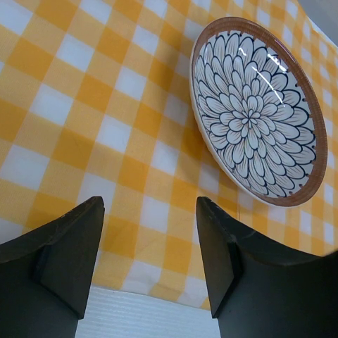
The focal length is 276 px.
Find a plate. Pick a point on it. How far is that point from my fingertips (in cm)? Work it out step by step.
Where the fingertips would meet: pixel (153, 202), depth ≈ 14.9 cm
Plate: pixel (258, 113), depth ≈ 31.6 cm
Ahead = object depth − fingertip depth = 31.6 − 14.9 = 16.7 cm
Right of the fingertips ≈ 11.3 cm
Down from the fingertips ≈ -8.4 cm
Straight-line distance = √(ahead² + right² + down²) = √(16.7² + 11.3² + (-8.4)²) = 21.8 cm
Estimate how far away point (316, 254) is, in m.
0.322
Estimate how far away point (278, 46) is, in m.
0.330
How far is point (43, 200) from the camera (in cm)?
17.7
